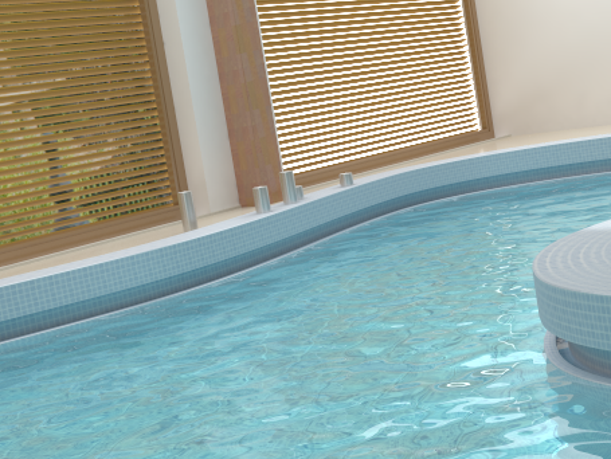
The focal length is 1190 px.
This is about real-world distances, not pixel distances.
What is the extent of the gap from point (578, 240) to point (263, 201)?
3.92 metres

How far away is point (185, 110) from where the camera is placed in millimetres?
10288

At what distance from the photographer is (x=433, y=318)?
5.81 metres

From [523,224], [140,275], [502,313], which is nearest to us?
[502,313]

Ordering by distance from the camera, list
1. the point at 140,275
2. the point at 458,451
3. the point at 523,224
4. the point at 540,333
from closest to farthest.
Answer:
the point at 458,451, the point at 540,333, the point at 140,275, the point at 523,224

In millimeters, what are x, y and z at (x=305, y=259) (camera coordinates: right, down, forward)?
(1, 215, 8544)

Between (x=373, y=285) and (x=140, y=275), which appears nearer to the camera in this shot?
(x=373, y=285)

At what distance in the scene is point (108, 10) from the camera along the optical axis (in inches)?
399

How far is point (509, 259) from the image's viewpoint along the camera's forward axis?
7.14 m

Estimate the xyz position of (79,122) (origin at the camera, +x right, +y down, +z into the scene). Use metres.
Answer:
(-1.86, -0.88, 9.84)

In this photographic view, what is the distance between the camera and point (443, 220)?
9467 millimetres

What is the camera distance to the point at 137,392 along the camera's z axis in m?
5.28

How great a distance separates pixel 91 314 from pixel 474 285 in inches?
98.8

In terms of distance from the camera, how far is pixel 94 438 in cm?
464

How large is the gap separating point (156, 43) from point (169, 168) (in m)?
1.08

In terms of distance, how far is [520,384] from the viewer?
4397mm

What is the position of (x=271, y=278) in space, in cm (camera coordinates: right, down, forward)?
(-22, 32, 792)

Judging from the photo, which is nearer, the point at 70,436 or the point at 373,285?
the point at 70,436

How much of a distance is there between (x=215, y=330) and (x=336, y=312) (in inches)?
25.8

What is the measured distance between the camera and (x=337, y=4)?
12674 mm

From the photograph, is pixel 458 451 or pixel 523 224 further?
pixel 523 224

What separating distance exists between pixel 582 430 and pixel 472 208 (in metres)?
6.27

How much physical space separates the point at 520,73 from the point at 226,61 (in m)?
5.00
